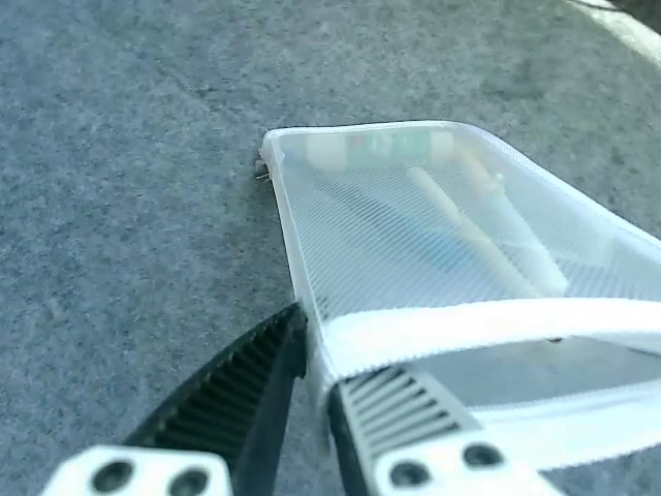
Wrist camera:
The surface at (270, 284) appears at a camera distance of 275 mm.
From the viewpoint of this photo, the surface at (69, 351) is 267 mm away.
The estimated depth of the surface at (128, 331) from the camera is 269 mm.
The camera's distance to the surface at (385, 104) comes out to 292 mm.
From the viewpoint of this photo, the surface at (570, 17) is 305 mm away.
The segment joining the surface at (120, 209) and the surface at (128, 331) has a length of 72 mm.
